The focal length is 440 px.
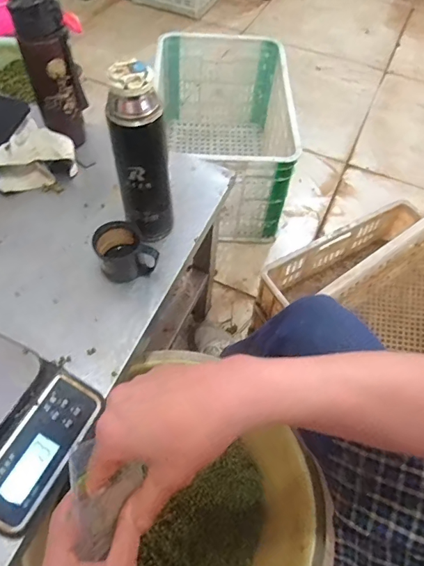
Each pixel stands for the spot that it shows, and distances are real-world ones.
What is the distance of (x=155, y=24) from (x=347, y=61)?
96.2cm

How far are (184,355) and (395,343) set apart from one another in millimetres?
464

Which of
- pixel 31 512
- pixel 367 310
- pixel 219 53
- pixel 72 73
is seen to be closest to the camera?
pixel 31 512

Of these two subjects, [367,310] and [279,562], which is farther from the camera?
[367,310]

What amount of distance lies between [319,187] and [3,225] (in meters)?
1.014

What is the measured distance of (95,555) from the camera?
0.348 meters

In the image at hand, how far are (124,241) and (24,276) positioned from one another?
14.6 cm

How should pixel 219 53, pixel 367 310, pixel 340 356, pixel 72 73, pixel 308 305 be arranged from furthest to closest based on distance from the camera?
1. pixel 219 53
2. pixel 367 310
3. pixel 72 73
4. pixel 308 305
5. pixel 340 356

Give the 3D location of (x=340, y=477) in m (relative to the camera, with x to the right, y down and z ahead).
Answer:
(0.137, 0.207, 0.472)

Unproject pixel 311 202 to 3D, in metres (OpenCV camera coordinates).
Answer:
(0.306, -0.246, 1.354)

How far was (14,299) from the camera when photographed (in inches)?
22.61

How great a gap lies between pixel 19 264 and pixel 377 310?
0.675 m

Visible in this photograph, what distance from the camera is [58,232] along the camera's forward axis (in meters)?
0.644

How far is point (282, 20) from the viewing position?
2065 mm

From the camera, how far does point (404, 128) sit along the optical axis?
1.725m

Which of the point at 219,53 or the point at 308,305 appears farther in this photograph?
the point at 219,53

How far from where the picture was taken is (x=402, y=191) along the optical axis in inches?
57.60

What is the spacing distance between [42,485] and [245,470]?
34.4 cm

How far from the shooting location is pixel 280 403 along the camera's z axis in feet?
0.897

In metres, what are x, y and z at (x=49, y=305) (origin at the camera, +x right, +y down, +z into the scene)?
(-0.210, 0.029, 0.571)

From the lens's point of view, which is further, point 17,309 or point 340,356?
point 17,309

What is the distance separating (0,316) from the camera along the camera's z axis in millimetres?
556

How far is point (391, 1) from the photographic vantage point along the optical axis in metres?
2.277
